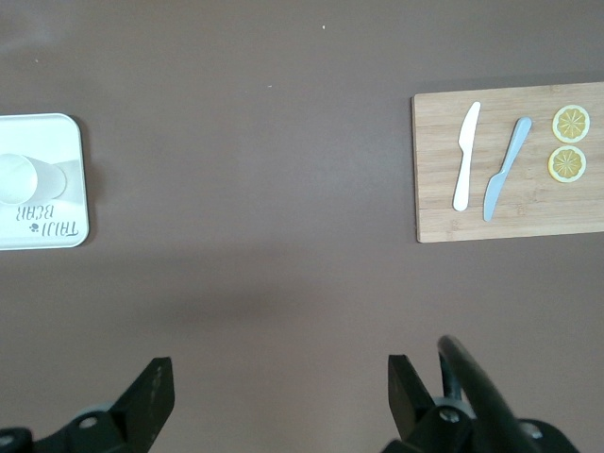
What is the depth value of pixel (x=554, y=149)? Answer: 0.581 meters
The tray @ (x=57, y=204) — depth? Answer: 0.609 meters
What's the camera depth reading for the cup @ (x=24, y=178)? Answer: 0.582 meters
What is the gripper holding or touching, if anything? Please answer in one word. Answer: Nothing
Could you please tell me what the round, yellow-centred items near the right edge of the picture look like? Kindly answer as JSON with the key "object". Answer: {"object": "lemon slices"}
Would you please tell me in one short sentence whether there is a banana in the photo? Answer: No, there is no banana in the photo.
